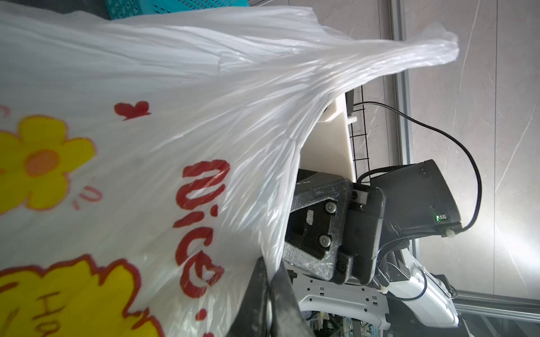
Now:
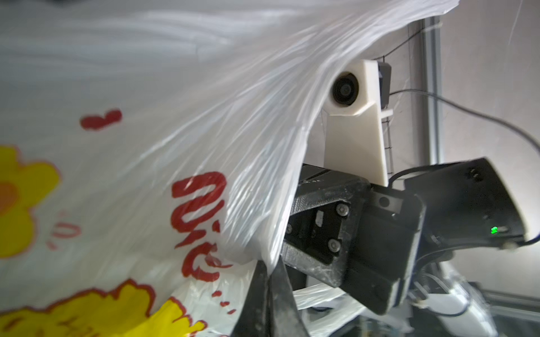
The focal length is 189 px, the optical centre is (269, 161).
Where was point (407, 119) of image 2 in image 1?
[382, 133]
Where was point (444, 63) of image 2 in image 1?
[412, 85]
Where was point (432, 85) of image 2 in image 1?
[403, 104]
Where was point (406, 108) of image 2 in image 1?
[381, 123]
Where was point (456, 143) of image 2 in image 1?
[423, 155]
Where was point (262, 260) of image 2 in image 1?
moved
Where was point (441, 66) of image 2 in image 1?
[410, 88]
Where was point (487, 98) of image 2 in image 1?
[447, 117]
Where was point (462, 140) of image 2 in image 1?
[429, 153]
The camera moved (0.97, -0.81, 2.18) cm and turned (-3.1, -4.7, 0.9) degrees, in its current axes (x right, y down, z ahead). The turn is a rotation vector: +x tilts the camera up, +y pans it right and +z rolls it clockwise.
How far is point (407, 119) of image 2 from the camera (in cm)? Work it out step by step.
Match in image 1: (382, 133)
Lens distortion: small
Without the rotation = (382, 133) rotated by (3.1, 4.7, -0.9) degrees = (405, 119)
Parallax in x = 405 - 407 = -2 px, too small to triangulate
Depth by eye ≈ 56.3 cm
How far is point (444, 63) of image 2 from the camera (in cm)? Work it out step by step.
Match in image 1: (412, 85)
Lens distortion: small, but non-square pixels can throw off triangulation
Depth by eye ≈ 49.5 cm
